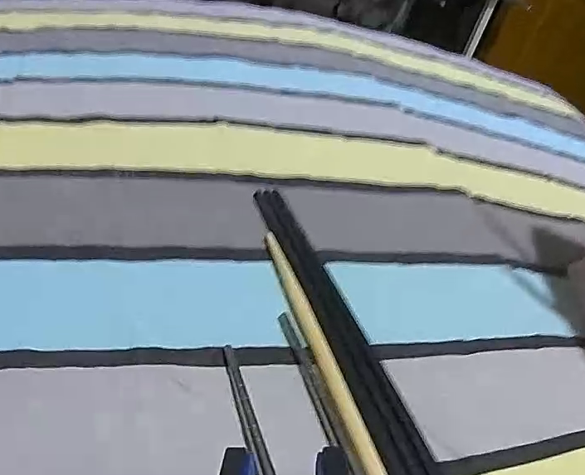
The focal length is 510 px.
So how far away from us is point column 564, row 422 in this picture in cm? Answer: 18.3 centimeters
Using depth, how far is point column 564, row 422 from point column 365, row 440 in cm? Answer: 9.7 centimeters
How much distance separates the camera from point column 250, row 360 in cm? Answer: 17.1 centimeters
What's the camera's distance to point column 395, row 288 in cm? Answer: 21.5 centimeters
